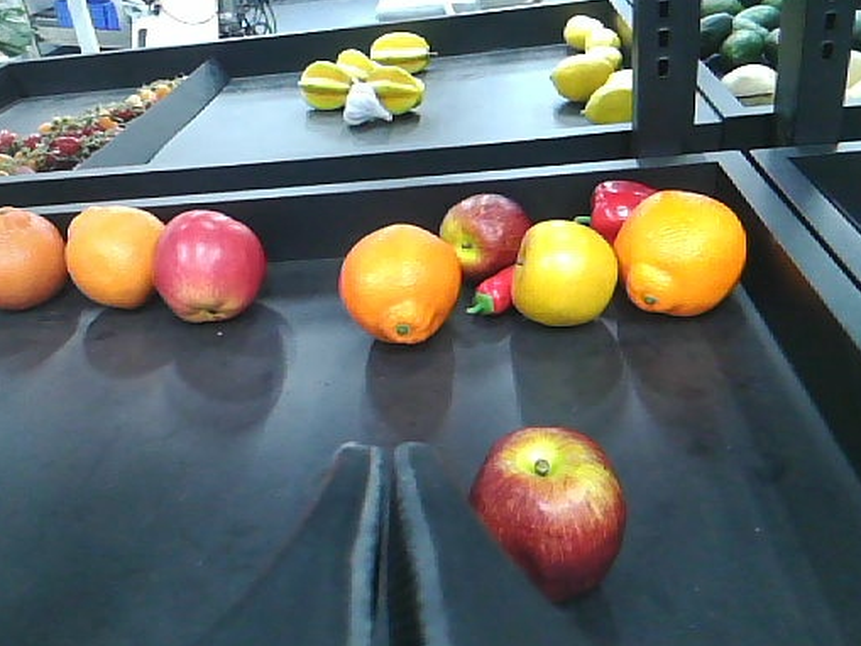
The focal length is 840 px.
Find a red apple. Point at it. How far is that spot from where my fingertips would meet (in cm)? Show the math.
Where the fingertips would meet: at (387, 507), depth ≈ 12.0 cm
Red apple: at (548, 498), depth ≈ 39.3 cm
Forward = object depth - fingertip depth = 39.3 - 12.0 = 27.3 cm
Right of the fingertips ≈ 7.6 cm
Down from the fingertips ≈ 6.3 cm
Total distance = √(forward² + right² + down²) = √(27.3² + 7.6² + 6.3²) = 29.0 cm
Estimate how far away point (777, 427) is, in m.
0.53
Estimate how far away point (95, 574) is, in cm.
48.8
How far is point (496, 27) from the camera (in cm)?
149.7
